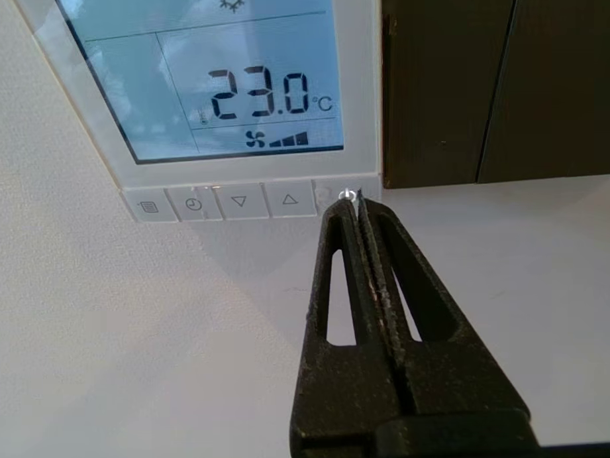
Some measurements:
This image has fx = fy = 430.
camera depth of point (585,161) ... 13.0 centimetres
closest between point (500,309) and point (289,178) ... Point (289,178)
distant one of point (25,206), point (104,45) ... Point (25,206)
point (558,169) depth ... 13.2 centimetres
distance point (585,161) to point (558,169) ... 0.8 centimetres
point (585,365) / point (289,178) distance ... 19.9 centimetres
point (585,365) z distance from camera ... 22.5 centimetres
